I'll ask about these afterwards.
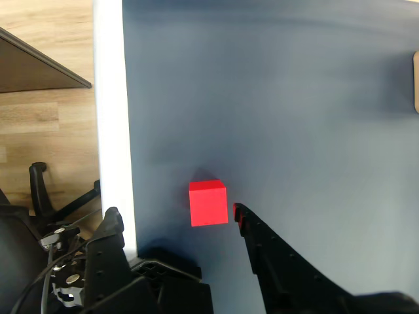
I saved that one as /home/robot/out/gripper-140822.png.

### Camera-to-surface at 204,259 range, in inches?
8.6 inches.

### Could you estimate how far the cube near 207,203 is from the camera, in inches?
6.5 inches.

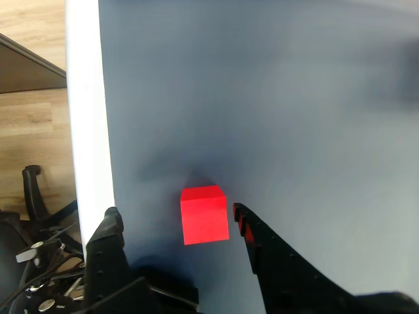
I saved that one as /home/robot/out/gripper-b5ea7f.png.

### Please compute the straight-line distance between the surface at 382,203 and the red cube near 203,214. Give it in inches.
6.4 inches.

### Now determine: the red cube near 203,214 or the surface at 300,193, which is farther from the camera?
The surface at 300,193.

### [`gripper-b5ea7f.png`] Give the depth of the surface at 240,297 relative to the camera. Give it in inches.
8.3 inches.

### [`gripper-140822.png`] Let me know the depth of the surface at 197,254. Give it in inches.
8.6 inches.

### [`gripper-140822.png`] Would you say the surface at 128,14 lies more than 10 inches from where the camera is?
No.

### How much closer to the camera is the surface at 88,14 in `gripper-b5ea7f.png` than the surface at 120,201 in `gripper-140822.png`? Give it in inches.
1.3 inches.

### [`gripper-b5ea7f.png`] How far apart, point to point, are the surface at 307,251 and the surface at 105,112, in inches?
7.1 inches.

